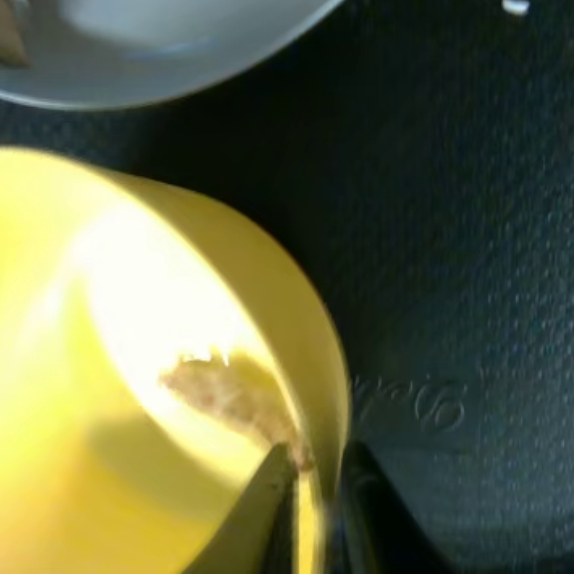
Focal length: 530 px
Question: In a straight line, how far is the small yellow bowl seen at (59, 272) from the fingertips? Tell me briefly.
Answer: approx 8.8 centimetres

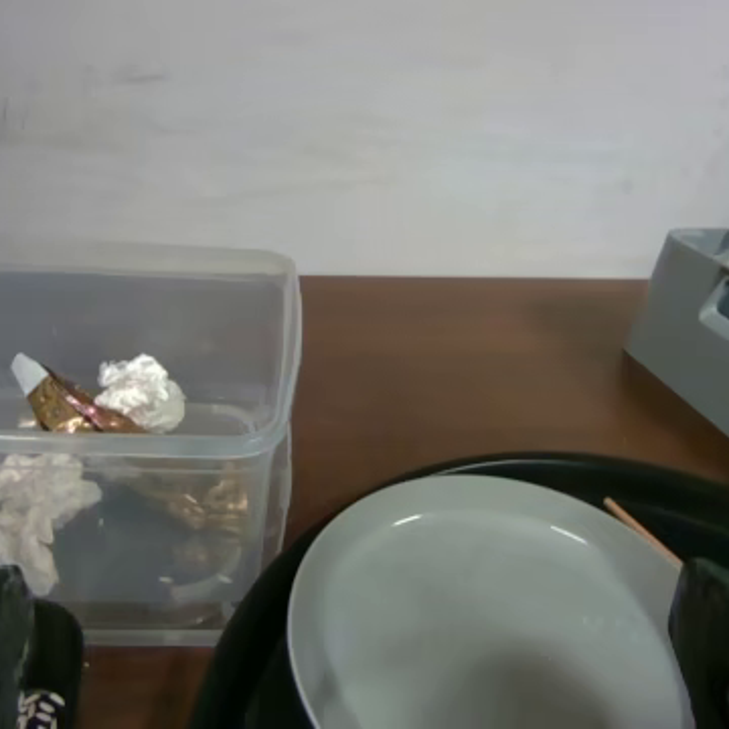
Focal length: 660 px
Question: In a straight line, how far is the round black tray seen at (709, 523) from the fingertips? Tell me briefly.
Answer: approx 33.6 centimetres

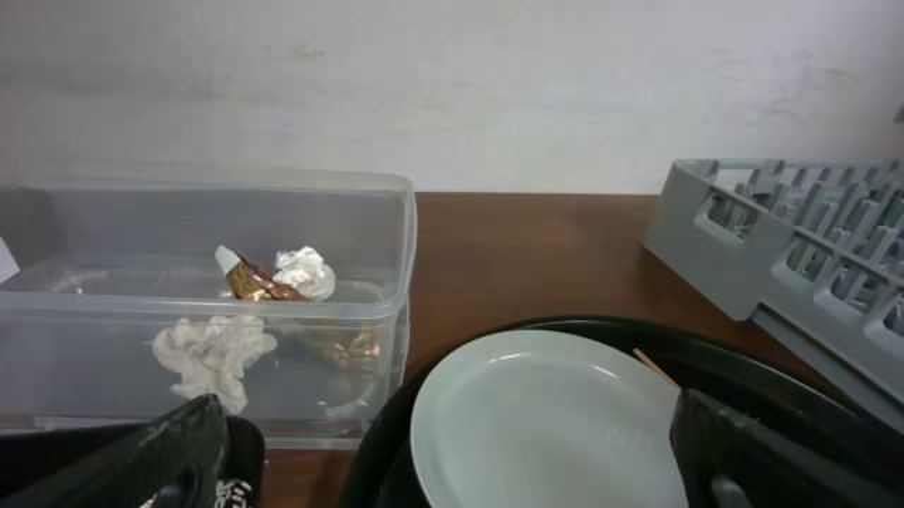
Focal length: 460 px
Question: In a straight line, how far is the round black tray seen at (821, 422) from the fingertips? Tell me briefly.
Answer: approx 35.3 centimetres

